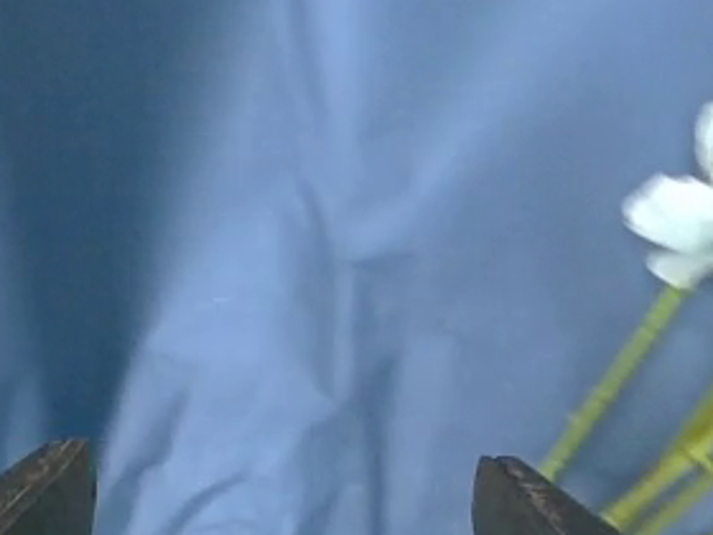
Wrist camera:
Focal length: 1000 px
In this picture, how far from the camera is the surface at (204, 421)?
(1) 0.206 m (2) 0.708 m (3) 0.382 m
3

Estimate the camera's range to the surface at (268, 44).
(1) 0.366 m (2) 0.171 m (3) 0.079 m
1

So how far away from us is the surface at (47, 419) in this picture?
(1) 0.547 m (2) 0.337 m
2

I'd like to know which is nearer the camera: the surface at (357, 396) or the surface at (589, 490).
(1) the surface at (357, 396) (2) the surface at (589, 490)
2

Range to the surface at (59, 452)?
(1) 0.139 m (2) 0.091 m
1

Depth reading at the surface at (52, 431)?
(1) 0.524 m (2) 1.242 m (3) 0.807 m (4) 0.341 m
4

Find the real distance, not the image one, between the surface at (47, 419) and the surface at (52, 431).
0.006 m.

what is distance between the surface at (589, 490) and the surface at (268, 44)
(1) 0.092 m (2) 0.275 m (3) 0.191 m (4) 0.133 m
3

